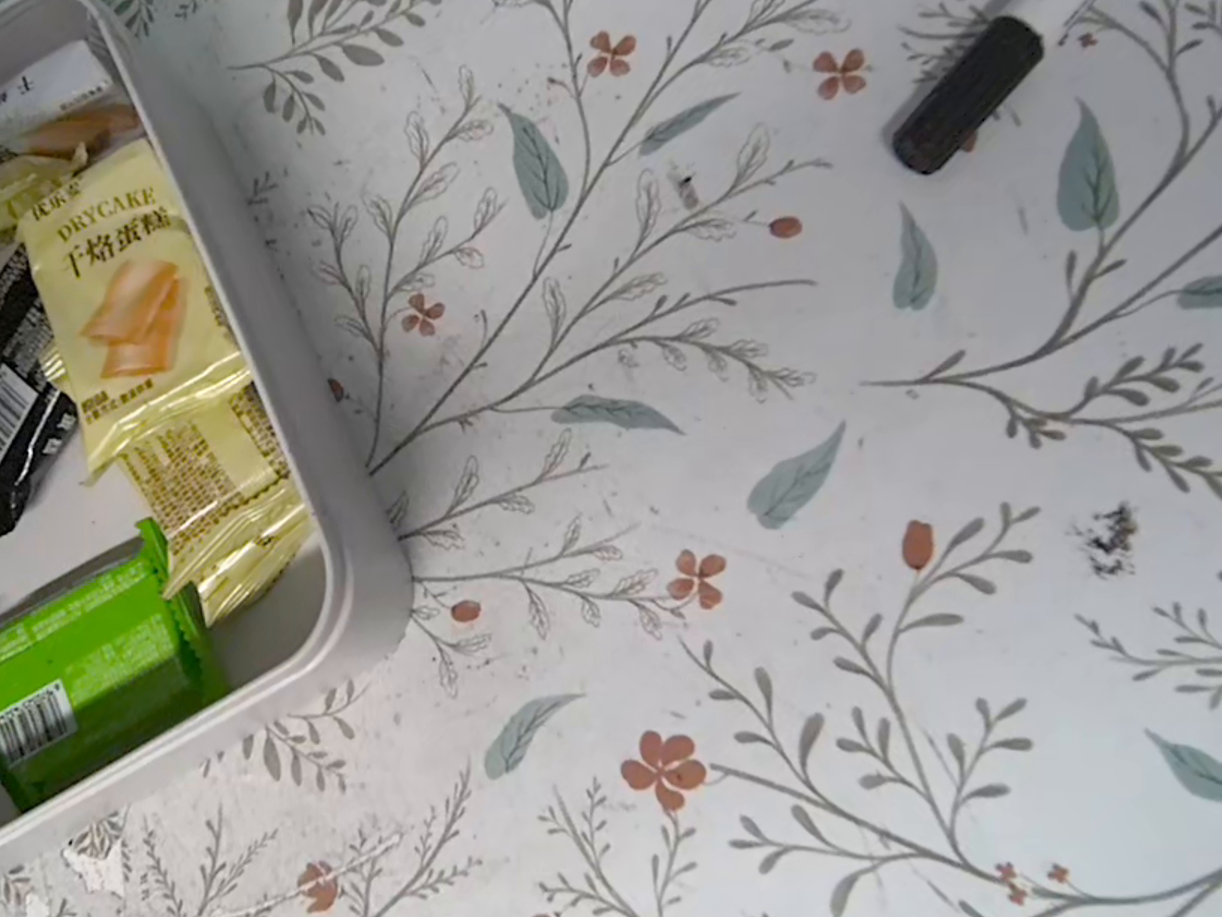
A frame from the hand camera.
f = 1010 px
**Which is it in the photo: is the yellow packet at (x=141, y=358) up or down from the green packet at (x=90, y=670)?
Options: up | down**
up

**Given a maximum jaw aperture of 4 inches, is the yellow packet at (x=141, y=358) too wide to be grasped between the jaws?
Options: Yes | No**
No

